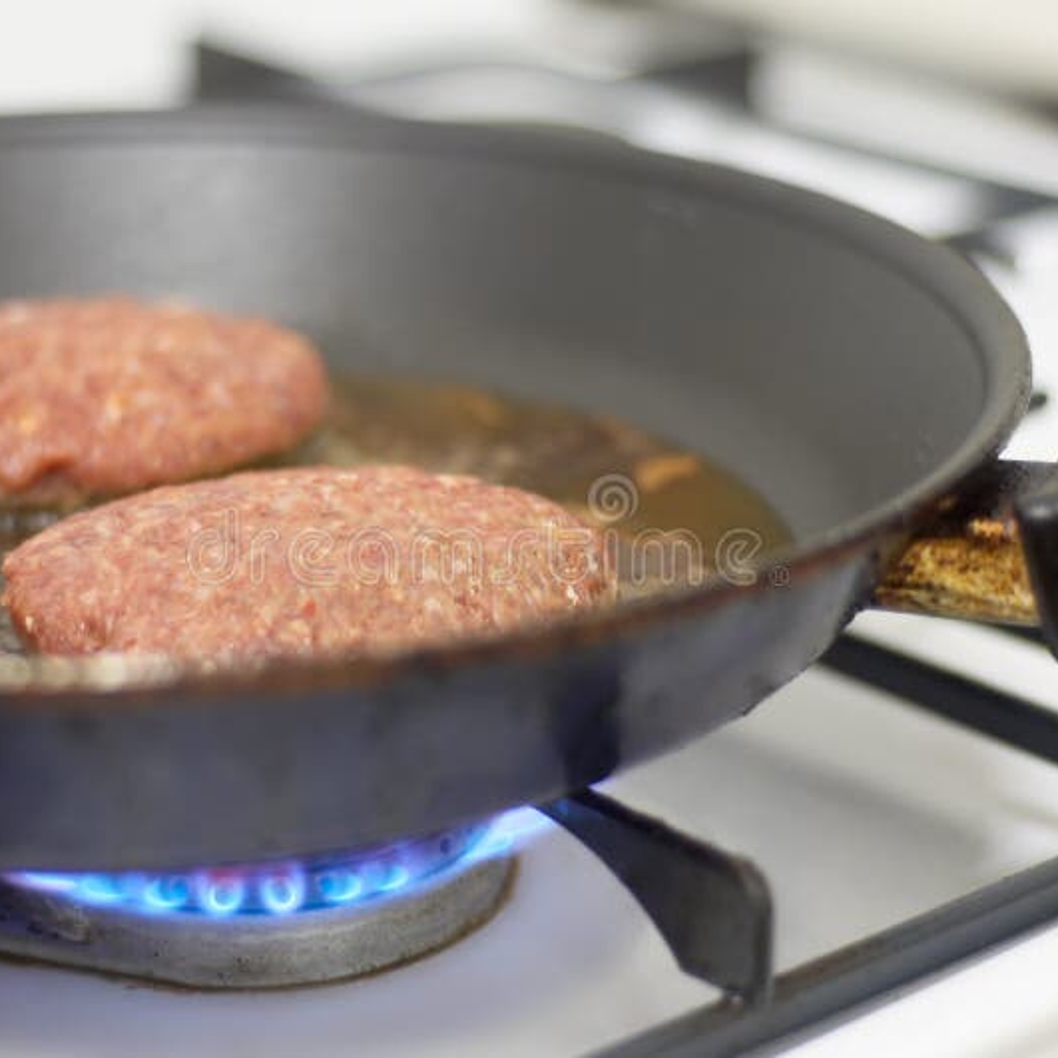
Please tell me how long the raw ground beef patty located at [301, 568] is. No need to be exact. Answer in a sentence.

My estimate is 107 millimetres.

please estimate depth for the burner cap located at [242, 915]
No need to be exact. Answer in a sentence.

The camera is 507 millimetres from the burner cap located at [242, 915].

